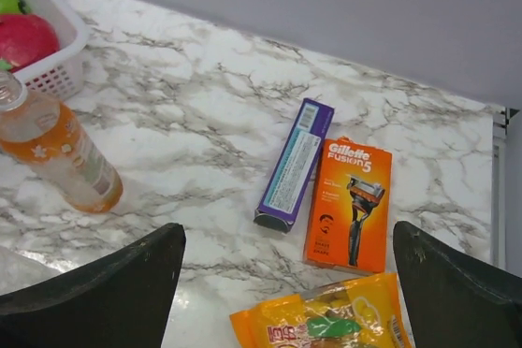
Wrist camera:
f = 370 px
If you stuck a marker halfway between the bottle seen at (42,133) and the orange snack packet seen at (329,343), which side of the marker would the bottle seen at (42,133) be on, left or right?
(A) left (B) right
A
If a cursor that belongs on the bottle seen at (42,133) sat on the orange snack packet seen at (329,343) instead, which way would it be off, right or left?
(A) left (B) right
B
